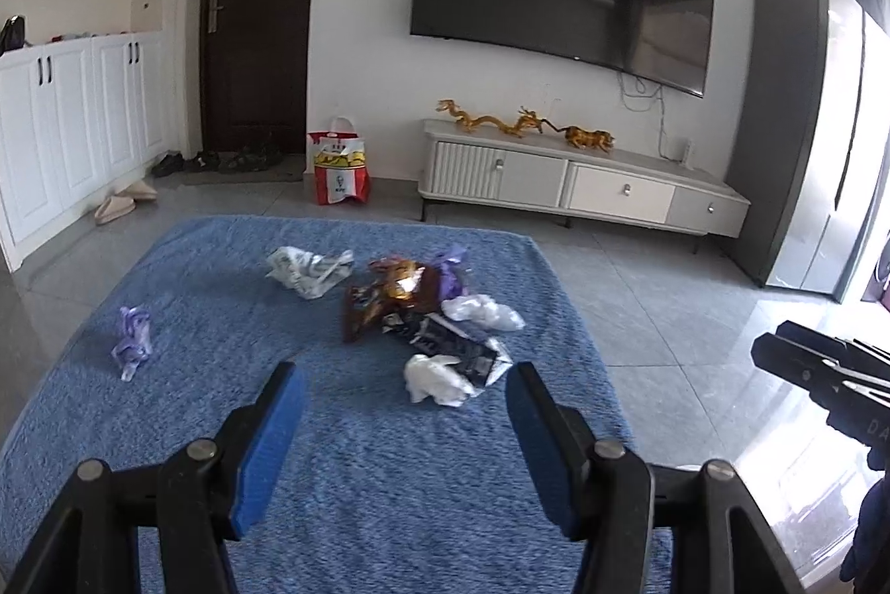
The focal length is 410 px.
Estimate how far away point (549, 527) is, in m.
0.237
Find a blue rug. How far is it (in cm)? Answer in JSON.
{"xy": [213, 412], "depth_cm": 30.6}
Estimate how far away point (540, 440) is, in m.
0.086
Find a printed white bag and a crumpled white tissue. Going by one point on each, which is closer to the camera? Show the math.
Printed white bag: pixel (309, 270), depth ~ 46.0 cm
Crumpled white tissue: pixel (435, 379), depth ~ 33.2 cm
Compare the depths: 33.2 < 46.0
Answer: crumpled white tissue
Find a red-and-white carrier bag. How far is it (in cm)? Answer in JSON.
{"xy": [339, 170], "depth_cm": 177.0}
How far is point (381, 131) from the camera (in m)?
1.892
